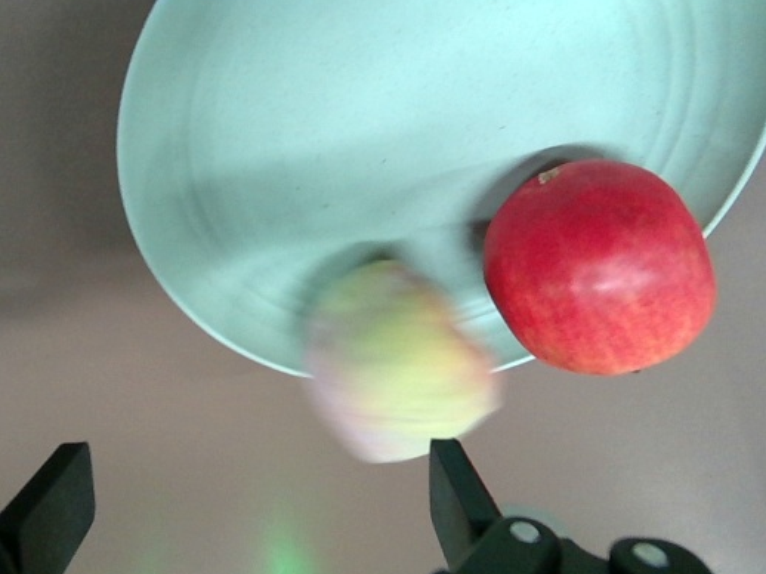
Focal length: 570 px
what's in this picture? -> A red fruit and a blurry yellowish-pink fruit over the edge of a pale green plate, with black gripper fingers below.
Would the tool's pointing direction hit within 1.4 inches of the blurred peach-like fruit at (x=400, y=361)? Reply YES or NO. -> NO
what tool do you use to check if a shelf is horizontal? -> a spirit level
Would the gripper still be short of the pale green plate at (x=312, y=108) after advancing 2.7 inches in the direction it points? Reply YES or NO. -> NO
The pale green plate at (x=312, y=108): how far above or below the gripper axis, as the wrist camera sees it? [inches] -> Up 4.0 inches
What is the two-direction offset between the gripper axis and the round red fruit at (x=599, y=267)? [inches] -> Right 4.3 inches, then up 1.9 inches
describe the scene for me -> A pale mint-green plate sits on a plain grey-brown surface. A shiny red round fruit and a blurred yellow-green and pink fruit are at its lower edge. Two black gripper fingers show along the bottom of the frame.
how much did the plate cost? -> Can't tell the price from a photo.
